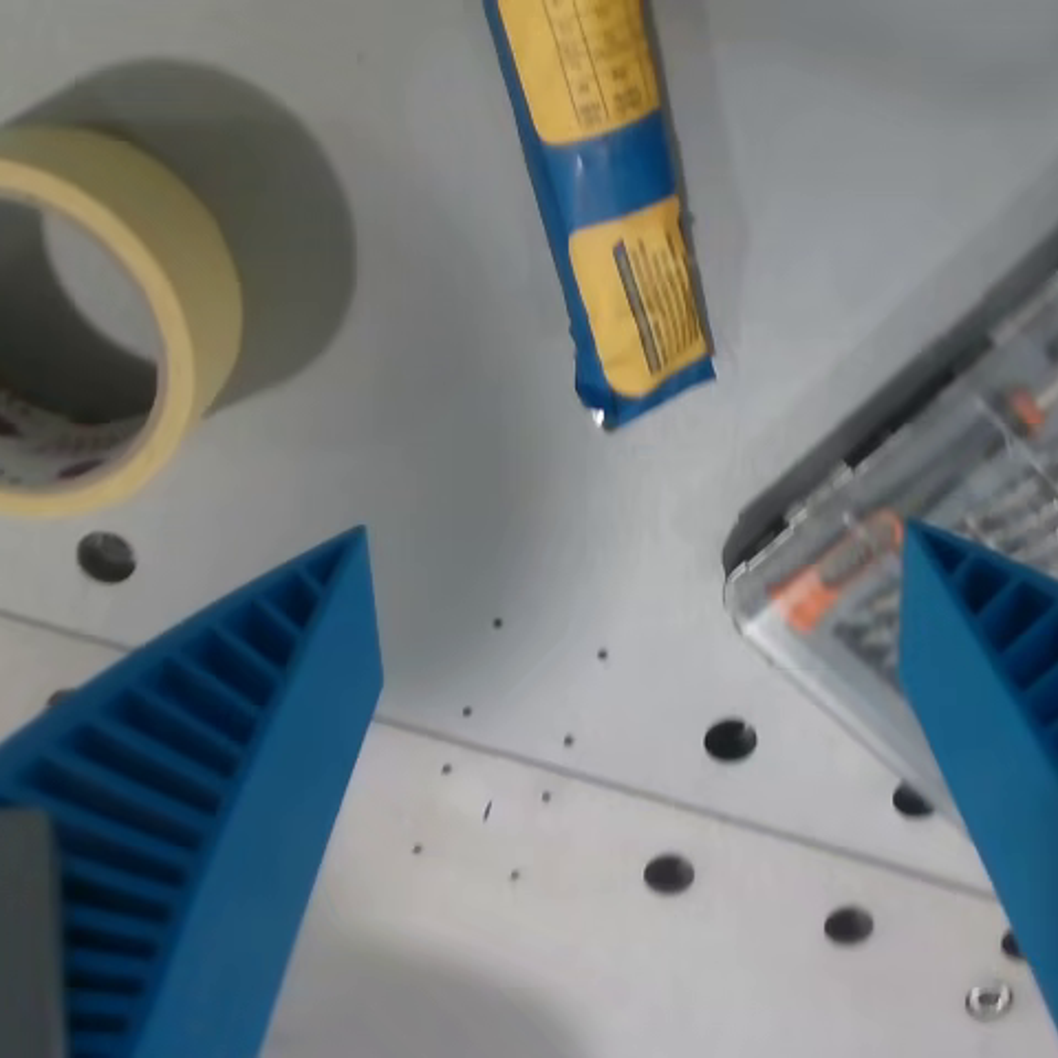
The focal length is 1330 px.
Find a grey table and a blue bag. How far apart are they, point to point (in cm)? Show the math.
Grey table: at (596, 726), depth ~ 45.2 cm
Blue bag: at (609, 206), depth ~ 34.8 cm
Offset in the image plane ~ 15.0 cm
Depth offset = 45.2 - 34.8 = 10.4 cm
Total distance = sqrt(offset in the image plane**2 + depth offset**2) = sqrt(15.0**2 + 10.4**2) = 18.3 cm
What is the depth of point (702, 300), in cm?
38.4
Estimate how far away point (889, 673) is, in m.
0.422
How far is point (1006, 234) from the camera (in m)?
0.380
